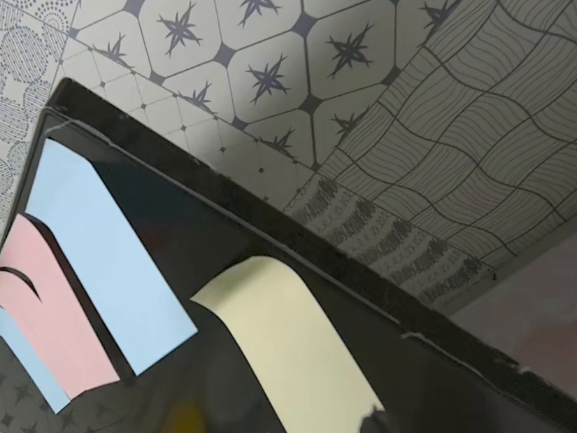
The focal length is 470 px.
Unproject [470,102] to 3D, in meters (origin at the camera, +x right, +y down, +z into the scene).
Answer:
(0.184, -0.116, 0.558)

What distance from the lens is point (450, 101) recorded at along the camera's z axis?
555mm

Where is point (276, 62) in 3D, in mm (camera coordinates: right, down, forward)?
(-15, -159, 517)

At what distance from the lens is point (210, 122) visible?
0.563 metres

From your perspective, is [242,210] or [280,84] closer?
[242,210]

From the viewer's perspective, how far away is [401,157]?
1.969 feet

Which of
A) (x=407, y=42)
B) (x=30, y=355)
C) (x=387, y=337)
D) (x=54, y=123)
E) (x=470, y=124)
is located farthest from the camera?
(x=470, y=124)

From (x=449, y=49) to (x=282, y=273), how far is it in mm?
423

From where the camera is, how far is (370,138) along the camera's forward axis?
1.911ft

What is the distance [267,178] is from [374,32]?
0.678ft

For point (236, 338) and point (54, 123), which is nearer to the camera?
point (54, 123)

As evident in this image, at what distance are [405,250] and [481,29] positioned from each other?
0.937ft

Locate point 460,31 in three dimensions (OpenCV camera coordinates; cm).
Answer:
(16.1, -17.2, 50.7)

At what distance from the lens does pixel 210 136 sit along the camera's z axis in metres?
0.577

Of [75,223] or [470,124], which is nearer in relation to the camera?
[75,223]

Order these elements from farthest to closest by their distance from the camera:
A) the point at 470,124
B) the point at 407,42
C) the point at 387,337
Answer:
the point at 470,124 → the point at 407,42 → the point at 387,337

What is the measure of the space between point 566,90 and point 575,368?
25.9 cm

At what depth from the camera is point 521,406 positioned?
0.205m

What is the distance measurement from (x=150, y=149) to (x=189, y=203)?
0.021 m

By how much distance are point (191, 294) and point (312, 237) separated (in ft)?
0.185

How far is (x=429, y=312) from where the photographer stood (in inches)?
7.54

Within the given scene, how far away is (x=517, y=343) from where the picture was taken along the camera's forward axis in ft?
2.082

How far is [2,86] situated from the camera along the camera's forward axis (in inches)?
20.43
